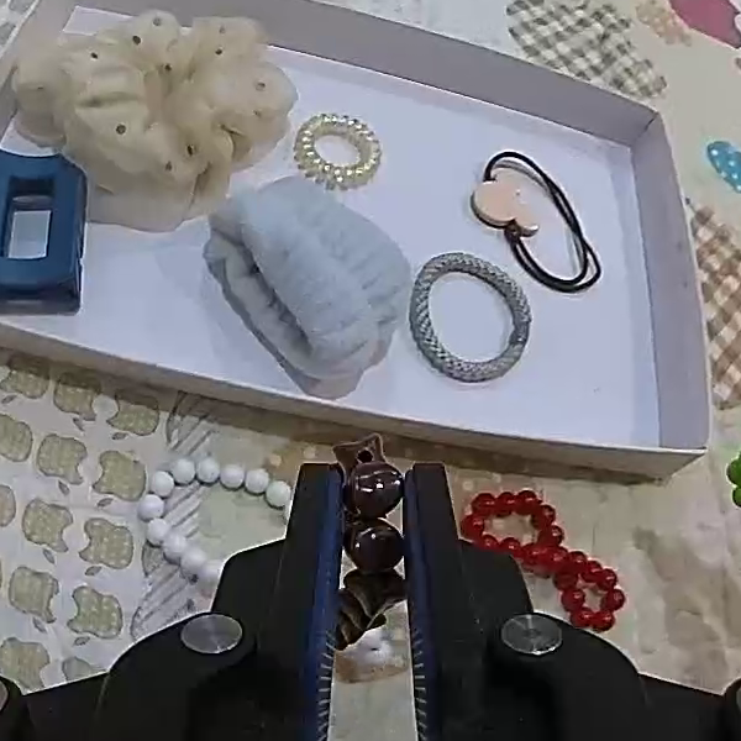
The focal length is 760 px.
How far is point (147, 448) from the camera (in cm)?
27.3
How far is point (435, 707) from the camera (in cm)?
7.3
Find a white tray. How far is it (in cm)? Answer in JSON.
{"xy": [611, 379], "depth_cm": 34.1}
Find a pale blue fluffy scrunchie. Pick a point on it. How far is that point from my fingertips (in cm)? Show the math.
Where the fingertips would meet: at (374, 489), depth ~ 13.1 cm
Pale blue fluffy scrunchie: at (316, 279), depth ~ 27.8 cm
Ahead = object depth - fingertip depth = 27.8 - 13.1 = 14.7 cm
Right of the fingertips ~ -2.1 cm
Down from the fingertips ~ -3.9 cm
Straight-line distance = sqrt(ahead**2 + right**2 + down**2) = sqrt(14.7**2 + (-2.1)**2 + (-3.9)**2) = 15.4 cm
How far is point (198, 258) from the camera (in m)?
0.316
